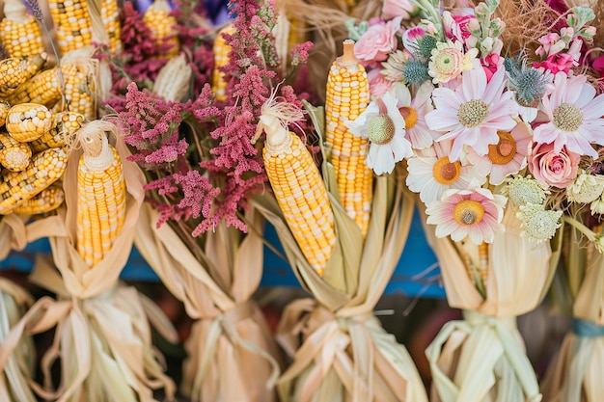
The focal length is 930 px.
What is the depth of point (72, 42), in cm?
87.8
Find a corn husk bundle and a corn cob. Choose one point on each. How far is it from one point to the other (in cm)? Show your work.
Corn husk bundle: pixel (337, 252), depth ≈ 86.3 cm
Corn cob: pixel (343, 140), depth ≈ 82.9 cm
Difference across the image ≈ 10.2 cm
Depth difference = 86.3 - 82.9 = 3.4 cm
Straight-line distance = √(difference across the image² + depth difference²) = √(10.2² + 3.4²) = 10.8 cm
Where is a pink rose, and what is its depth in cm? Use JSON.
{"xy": [553, 165], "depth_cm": 77.5}
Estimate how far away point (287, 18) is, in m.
0.917
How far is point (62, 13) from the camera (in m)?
0.866
